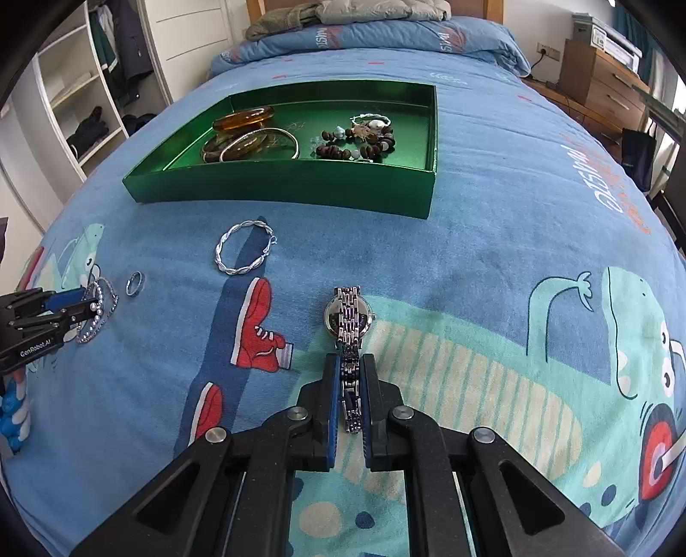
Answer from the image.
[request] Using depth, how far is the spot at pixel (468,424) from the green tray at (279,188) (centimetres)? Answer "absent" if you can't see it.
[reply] 17.3
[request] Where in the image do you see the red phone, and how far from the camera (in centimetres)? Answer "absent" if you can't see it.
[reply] absent
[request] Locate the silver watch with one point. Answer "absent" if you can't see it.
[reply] (350,319)
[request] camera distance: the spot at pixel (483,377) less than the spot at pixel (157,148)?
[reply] Yes
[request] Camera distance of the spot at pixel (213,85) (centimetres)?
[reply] 61.8
